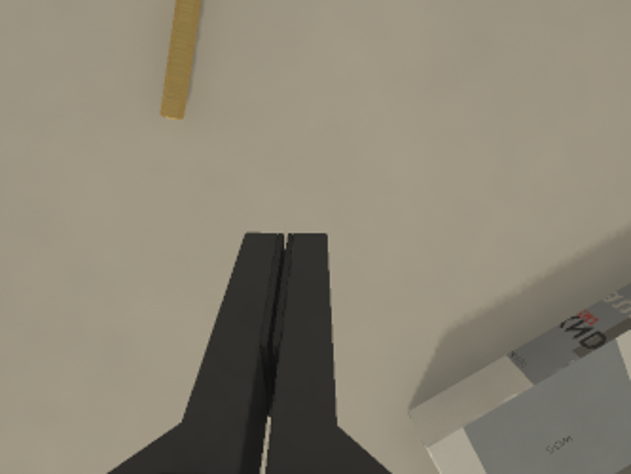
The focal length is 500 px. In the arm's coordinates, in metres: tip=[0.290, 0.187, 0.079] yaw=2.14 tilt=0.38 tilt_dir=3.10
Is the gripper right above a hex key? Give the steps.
Hex key: at (182, 8)
Spot straight below the gripper: (256, 166)
Error right in the image ≈ -0.022 m
Error up in the image ≈ 0.056 m
Image right, in the arm's axes = (cos(yaw), sin(yaw)) = (cos(2.14), sin(2.14)) = (-0.539, 0.842)
Image up, in the arm's axes = (-sin(yaw), cos(yaw)) = (-0.842, -0.539)
Move = error right × image right + error up × image up = -0.022 × (-0.539, 0.842) + 0.056 × (-0.842, -0.539) = (-0.035, -0.049) m
Goal = tip + move = (0.290, 0.187) + (-0.035, -0.049) = (0.255, 0.138) m
Distance to move = √((-0.035)² + (-0.049)²) = 0.060 m
Lined up (within 0.02 m)? 0.060 ≥ 0.02, so no
